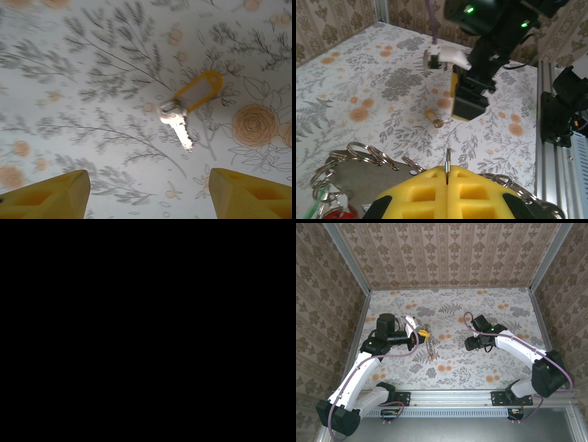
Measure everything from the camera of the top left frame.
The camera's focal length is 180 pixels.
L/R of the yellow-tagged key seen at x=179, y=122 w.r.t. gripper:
right
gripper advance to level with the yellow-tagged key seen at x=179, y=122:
76 mm
